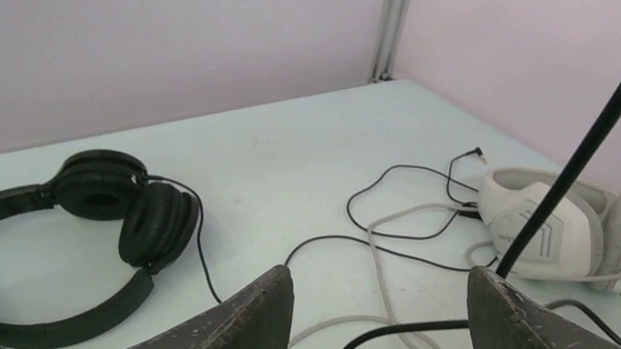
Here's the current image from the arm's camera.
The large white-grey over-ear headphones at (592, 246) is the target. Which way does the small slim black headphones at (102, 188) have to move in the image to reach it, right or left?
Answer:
right
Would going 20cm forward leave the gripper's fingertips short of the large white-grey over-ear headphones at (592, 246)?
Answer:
no
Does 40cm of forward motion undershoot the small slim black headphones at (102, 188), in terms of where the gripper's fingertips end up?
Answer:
no
